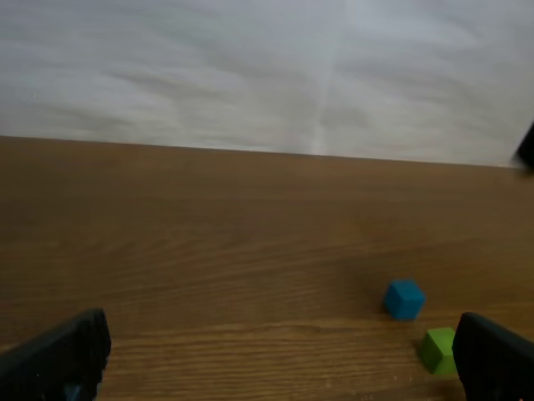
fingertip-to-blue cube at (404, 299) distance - 0.28 m
